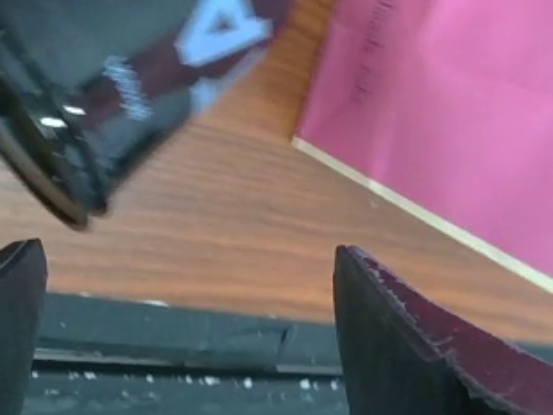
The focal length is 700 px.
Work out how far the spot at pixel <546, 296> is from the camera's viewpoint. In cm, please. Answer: around 50.8 centimetres
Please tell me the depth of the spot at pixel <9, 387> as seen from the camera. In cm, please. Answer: around 12.7 centimetres
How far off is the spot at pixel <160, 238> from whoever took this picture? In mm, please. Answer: around 299 millimetres
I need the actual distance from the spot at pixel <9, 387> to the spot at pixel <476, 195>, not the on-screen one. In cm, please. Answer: around 16.7 centimetres
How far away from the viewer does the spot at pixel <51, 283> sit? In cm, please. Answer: around 27.8 centimetres
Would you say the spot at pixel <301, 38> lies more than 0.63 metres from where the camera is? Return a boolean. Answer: false
